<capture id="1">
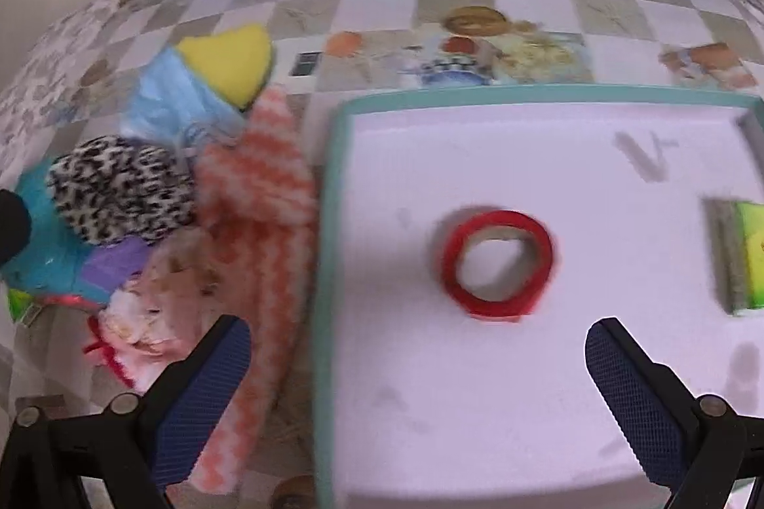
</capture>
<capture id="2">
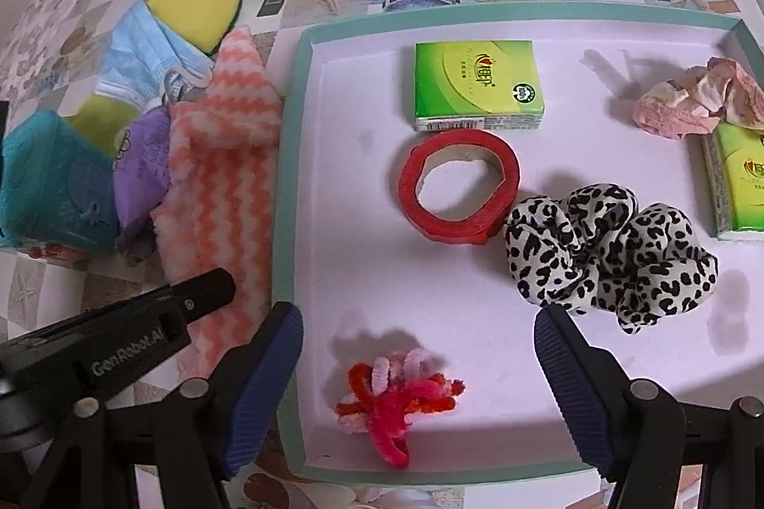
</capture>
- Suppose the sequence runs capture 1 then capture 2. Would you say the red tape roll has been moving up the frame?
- yes
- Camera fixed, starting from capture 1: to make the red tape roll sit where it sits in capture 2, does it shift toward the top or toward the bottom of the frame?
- toward the top
